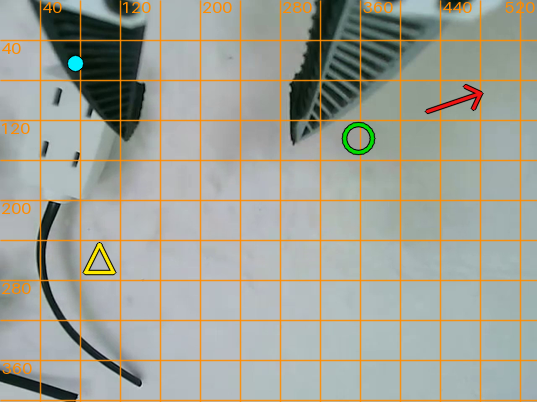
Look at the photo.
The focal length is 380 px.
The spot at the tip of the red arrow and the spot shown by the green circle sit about 2.6 in from each other.
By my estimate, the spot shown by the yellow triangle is 7.4 in from the camera.
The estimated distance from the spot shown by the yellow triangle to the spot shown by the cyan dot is 4.7 in.
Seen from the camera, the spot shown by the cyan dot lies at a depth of 3.7 in.
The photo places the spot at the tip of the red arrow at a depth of 7.4 in.
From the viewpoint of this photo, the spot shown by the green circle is 7.4 in away.
